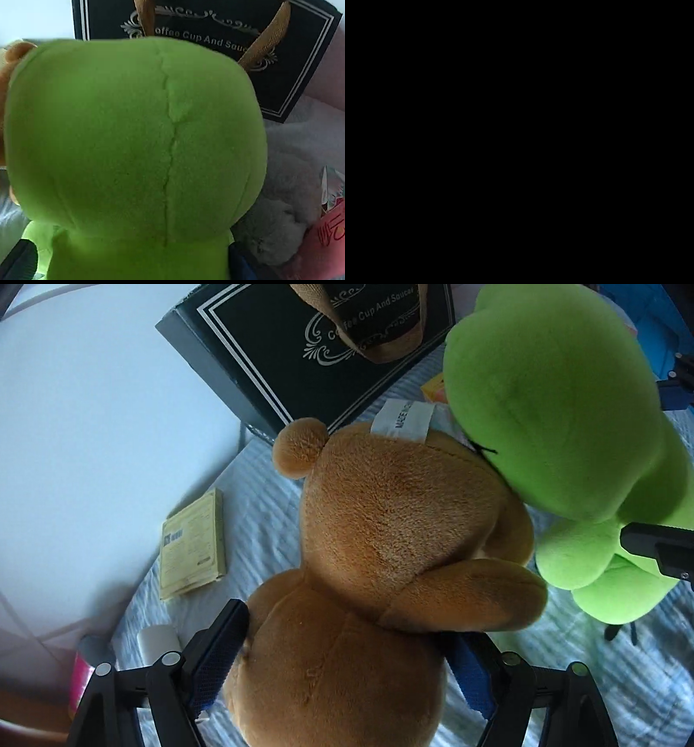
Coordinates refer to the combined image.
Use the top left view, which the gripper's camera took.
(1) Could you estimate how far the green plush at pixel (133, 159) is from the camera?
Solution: 0.074 meters.
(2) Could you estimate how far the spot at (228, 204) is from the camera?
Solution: 0.086 meters.
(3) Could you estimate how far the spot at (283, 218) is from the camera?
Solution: 0.151 meters.
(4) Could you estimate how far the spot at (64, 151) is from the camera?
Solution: 0.072 meters.
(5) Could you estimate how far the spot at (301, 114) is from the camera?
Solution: 0.347 meters.
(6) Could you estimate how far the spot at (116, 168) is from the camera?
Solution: 0.073 meters.
